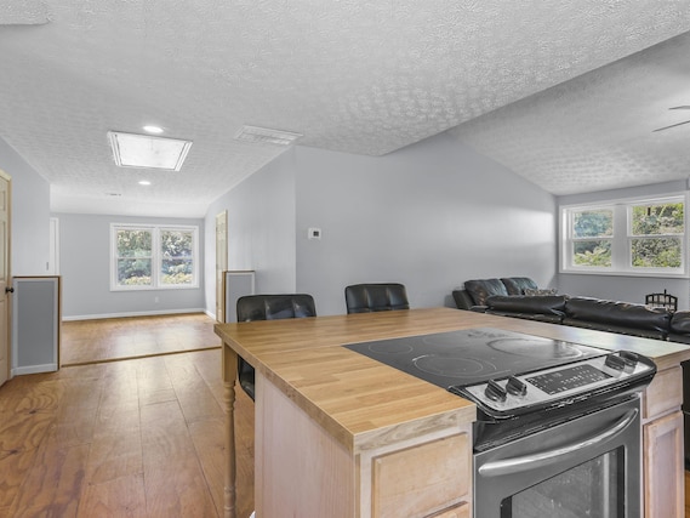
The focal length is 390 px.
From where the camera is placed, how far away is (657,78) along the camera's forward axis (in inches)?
137

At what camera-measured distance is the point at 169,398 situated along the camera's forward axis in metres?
3.16

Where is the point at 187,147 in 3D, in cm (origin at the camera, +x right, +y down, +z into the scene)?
(-162, -115, 395)

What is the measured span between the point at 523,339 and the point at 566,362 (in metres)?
0.37

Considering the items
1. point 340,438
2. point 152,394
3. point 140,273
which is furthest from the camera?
point 140,273

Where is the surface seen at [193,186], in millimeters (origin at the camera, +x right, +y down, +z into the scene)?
(-2344, -1124, 5935)

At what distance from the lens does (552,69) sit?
7.84ft

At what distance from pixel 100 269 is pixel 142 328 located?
2.02m

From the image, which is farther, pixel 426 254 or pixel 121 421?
pixel 426 254

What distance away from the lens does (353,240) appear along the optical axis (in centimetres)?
432

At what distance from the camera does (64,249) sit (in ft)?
23.9

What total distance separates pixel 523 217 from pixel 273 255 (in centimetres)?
408

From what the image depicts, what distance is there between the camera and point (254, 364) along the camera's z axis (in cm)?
124

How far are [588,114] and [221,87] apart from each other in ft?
12.9

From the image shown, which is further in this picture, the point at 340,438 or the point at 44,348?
the point at 44,348

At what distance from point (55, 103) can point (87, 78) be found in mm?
658

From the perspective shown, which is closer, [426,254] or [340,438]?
[340,438]

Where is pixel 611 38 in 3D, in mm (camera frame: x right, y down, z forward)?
(1400, -1159, 2050)

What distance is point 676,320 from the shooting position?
6.69 feet

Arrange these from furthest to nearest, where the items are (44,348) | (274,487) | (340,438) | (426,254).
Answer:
1. (426,254)
2. (44,348)
3. (274,487)
4. (340,438)

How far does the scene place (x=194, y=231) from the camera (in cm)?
848

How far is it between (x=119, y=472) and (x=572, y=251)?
693cm

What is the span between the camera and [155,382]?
141 inches
